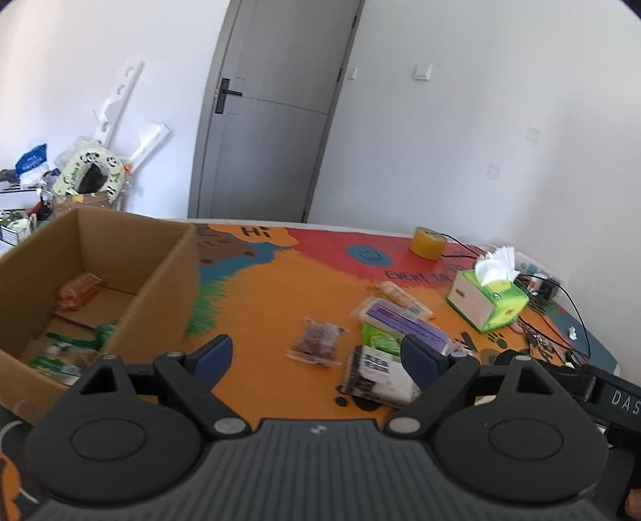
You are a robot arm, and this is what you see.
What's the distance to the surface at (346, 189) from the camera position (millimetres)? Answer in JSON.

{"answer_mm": 1706}

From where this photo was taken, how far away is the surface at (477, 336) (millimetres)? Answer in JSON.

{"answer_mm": 401}

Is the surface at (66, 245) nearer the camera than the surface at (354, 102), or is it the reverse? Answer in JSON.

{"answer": "surface at (66, 245)"}

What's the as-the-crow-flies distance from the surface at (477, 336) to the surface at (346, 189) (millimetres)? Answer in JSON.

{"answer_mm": 1423}

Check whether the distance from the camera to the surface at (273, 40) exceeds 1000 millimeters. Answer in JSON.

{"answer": true}

